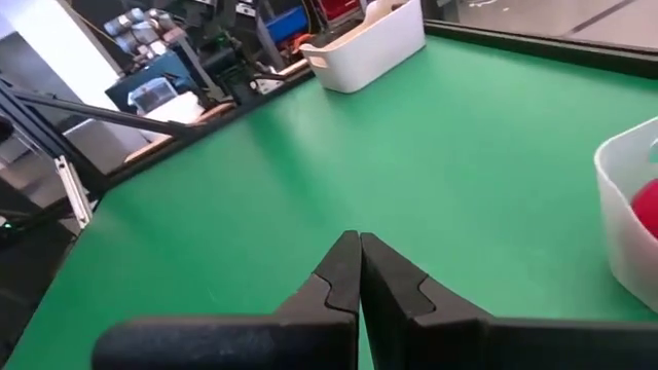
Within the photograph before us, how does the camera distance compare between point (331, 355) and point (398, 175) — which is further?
point (398, 175)

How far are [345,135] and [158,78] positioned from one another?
2.60 metres

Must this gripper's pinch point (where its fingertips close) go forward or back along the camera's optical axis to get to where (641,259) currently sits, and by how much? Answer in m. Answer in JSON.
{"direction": "forward", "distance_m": 0.046}

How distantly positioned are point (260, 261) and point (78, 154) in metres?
0.56

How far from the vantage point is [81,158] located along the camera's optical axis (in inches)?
26.03

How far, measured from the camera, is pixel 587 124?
0.29 m

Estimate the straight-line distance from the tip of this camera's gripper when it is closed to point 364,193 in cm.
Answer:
23.5

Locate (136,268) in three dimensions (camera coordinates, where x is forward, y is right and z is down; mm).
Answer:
(415, -243, 102)

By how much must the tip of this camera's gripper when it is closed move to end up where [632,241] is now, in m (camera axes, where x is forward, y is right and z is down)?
(0.043, 0.129, 0.006)

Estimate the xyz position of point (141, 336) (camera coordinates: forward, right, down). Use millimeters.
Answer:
(35, -20, 16)

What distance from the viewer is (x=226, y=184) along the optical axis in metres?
0.49

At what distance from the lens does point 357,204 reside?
0.33m

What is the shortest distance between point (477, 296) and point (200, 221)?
34.9 cm

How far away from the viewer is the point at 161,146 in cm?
74.7

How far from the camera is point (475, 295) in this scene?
0.22m

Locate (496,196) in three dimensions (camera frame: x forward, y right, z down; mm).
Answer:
(270, 135, 8)

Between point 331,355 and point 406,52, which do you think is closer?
point 331,355

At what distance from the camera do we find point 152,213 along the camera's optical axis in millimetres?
521

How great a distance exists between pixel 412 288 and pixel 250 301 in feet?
0.84

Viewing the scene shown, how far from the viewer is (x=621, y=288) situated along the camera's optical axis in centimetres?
18.6

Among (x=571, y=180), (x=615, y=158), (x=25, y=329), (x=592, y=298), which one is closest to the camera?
(x=615, y=158)

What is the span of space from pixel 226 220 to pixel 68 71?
12.759 feet

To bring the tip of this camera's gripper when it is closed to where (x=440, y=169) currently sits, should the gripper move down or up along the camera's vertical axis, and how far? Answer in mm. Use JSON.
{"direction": "up", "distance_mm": 36}

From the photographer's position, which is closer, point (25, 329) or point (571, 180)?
point (571, 180)

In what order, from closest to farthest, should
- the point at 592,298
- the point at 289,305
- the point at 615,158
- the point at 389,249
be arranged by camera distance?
1. the point at 289,305
2. the point at 389,249
3. the point at 615,158
4. the point at 592,298

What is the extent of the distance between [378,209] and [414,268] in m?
0.24

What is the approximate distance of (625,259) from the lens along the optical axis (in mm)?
168
